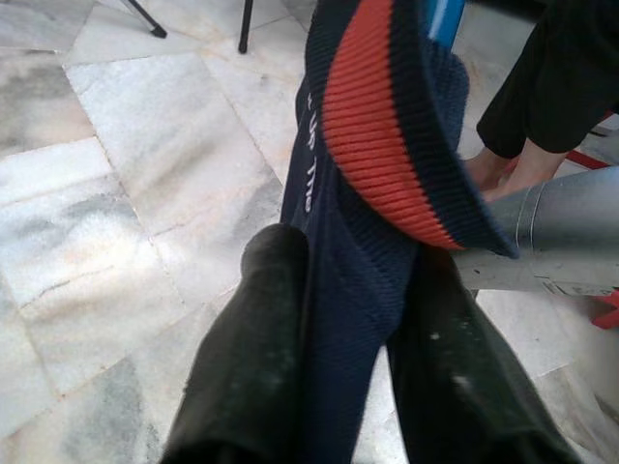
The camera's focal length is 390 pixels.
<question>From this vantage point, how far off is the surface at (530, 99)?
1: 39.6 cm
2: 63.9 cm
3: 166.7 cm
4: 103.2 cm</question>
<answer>2</answer>
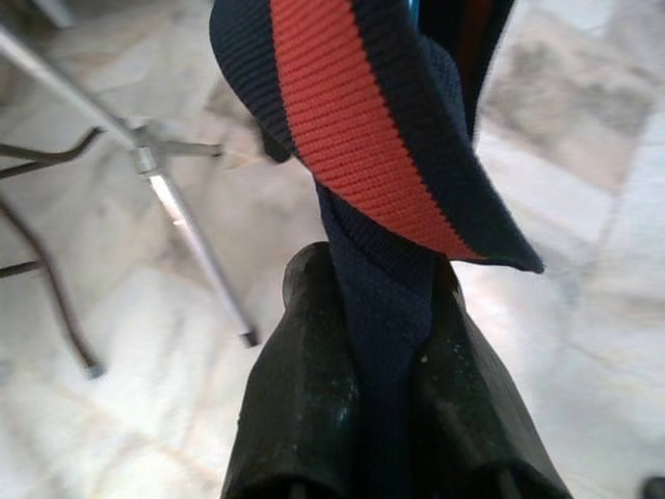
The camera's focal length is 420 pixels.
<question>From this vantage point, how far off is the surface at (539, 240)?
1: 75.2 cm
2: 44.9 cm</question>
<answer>1</answer>
